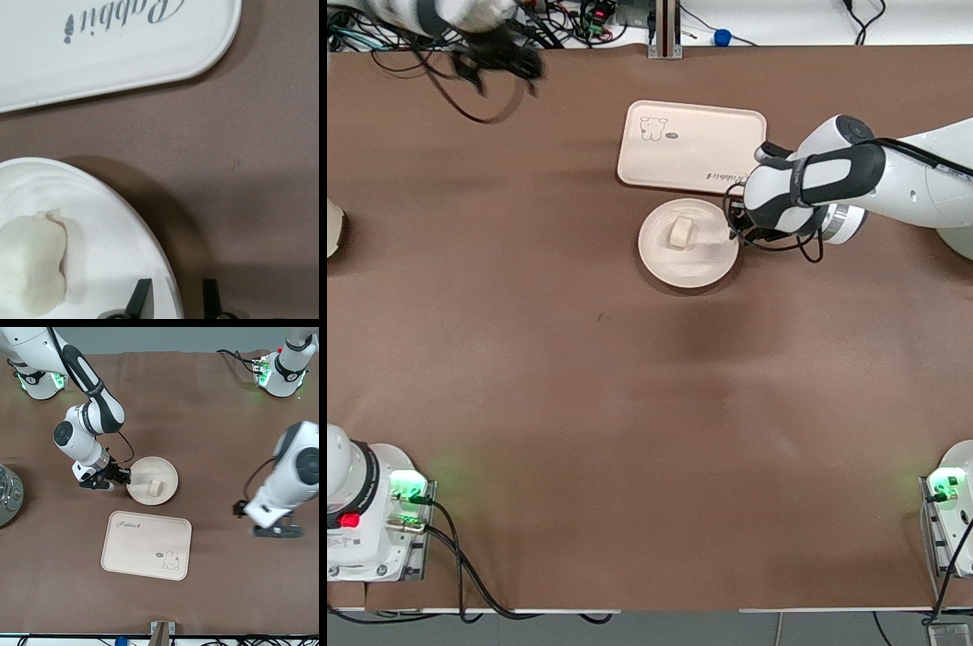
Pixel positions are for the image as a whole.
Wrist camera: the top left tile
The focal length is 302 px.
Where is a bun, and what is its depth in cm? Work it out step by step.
Position in the image: (24, 264)
Endpoints: (23, 313), (26, 215)
Span in pixels = sqrt((26 - 23)**2 + (313 - 215)**2) = 98 px
True span ~ 6.2 cm
Depth = focal length * true span / span in pixels = 302 * 6.2 / 98 = 19.1 cm
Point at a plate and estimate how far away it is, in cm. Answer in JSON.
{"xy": [101, 224], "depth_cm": 19.5}
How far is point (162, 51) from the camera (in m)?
0.17
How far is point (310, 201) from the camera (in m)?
0.15
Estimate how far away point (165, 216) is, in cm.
18.3
